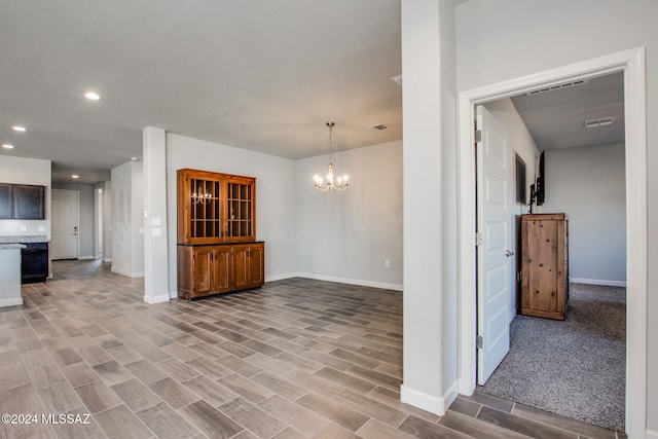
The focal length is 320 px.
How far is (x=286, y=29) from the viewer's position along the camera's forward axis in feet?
7.93

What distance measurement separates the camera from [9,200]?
20.8 ft

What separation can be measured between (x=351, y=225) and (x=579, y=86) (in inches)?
157

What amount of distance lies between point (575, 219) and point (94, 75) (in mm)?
8139

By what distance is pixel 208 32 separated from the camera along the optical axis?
245 cm

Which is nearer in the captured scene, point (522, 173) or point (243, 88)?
point (243, 88)

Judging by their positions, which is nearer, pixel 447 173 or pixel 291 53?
pixel 447 173

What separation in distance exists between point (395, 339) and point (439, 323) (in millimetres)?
1415

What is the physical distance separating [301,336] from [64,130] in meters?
4.80

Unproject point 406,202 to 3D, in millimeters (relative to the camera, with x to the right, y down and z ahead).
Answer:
(497, -112, 2021)

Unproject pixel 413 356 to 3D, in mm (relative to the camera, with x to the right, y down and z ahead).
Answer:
(533, 860, 1986)

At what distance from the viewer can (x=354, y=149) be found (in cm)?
622

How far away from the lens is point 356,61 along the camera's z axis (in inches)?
114

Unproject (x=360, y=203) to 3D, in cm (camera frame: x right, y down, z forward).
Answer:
(61, -32, 615)

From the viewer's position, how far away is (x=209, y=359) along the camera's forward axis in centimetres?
274

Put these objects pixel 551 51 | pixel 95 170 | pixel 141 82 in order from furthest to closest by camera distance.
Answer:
pixel 95 170
pixel 141 82
pixel 551 51

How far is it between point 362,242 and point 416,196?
4.19 meters

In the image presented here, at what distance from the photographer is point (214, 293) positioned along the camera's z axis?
16.8 feet

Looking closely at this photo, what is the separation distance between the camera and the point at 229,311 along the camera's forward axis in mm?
4293

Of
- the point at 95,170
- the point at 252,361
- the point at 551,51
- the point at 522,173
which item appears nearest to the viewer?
the point at 551,51

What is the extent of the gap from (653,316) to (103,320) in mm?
5024

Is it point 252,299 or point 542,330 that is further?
point 252,299

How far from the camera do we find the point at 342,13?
225 cm
